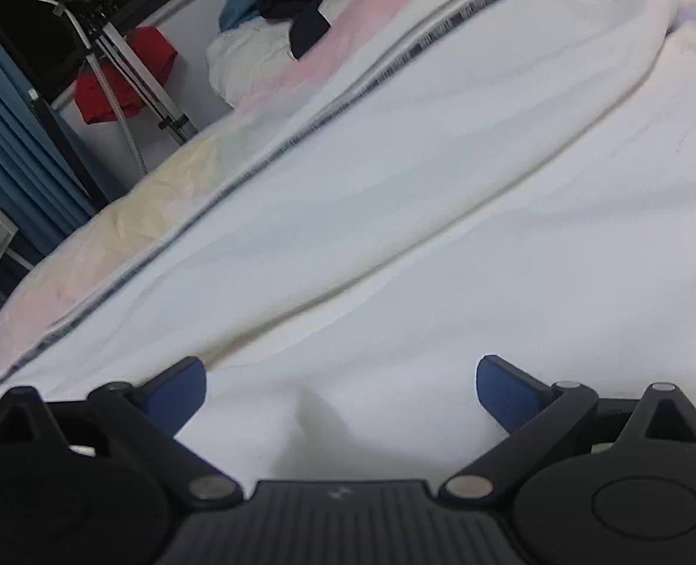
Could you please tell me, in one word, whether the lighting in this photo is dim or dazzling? Dim
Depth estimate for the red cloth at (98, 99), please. 122.8 cm
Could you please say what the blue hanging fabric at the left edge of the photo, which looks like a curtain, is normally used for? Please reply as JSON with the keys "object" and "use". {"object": "curtain", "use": "blocking light and giving privacy"}
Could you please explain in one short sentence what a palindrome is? A palindrome is a word or phrase that reads the same forwards and backwards.
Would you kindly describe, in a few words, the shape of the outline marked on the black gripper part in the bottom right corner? A rounded oval
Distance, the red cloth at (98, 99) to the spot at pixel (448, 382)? 151.0 cm
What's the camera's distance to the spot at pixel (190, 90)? 148.3 cm
